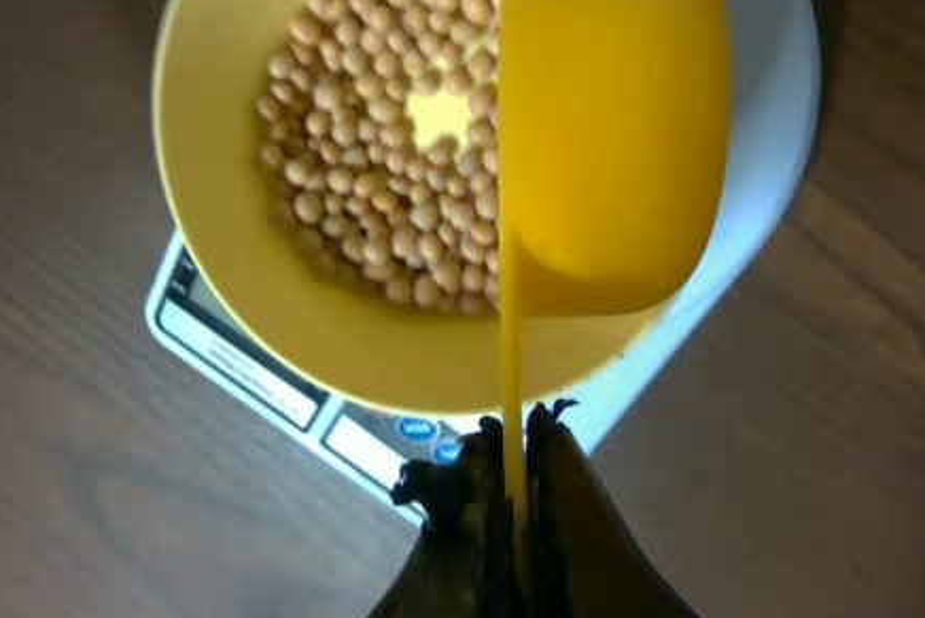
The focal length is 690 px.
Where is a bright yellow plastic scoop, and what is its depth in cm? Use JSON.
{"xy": [616, 41], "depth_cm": 8.4}
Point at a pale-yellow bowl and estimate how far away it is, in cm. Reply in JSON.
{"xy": [408, 359], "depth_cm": 16.5}
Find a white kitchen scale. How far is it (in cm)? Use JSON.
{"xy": [365, 440], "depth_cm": 23.6}
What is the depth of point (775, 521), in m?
0.230
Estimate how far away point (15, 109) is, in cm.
25.3
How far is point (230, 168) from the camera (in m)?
0.169
